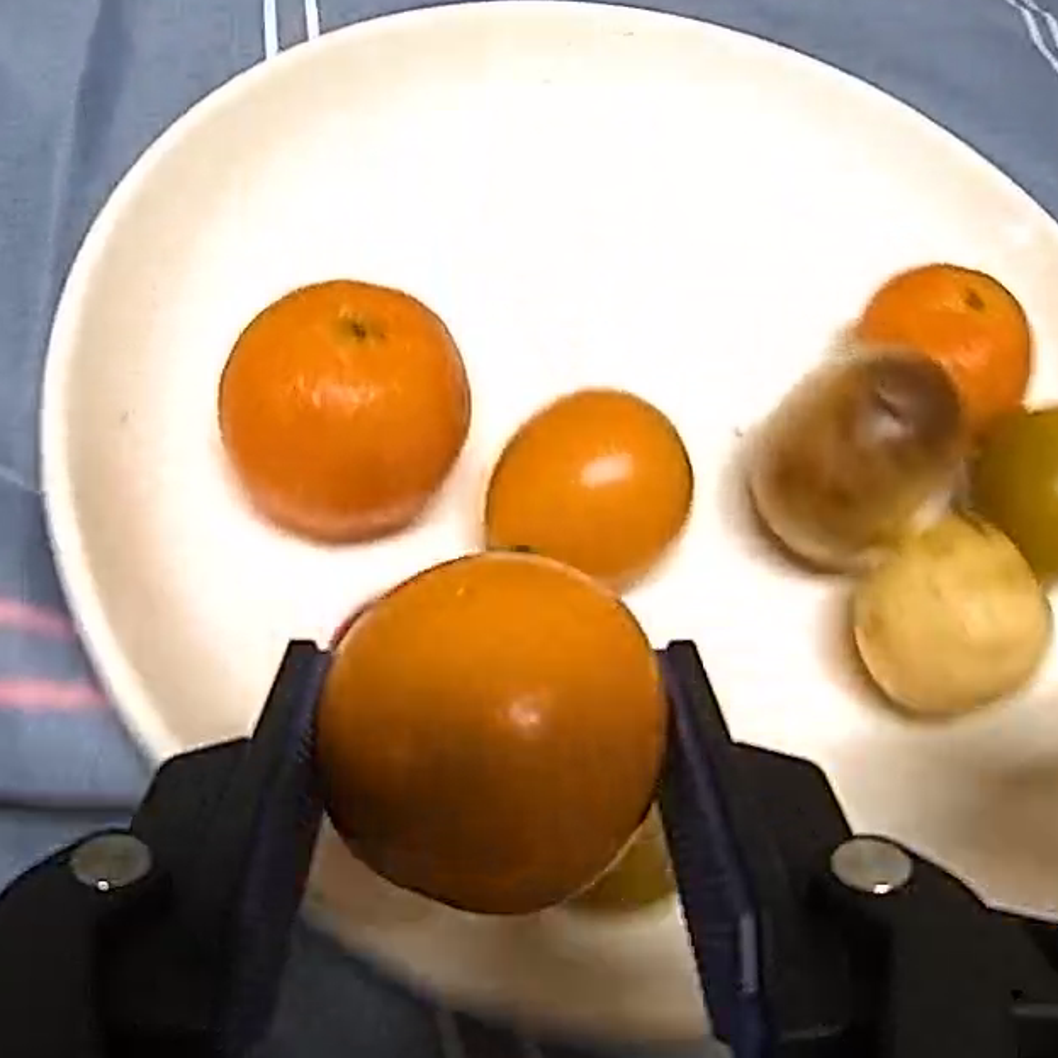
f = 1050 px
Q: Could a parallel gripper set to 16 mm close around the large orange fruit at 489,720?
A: no
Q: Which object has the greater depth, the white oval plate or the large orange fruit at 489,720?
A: the white oval plate
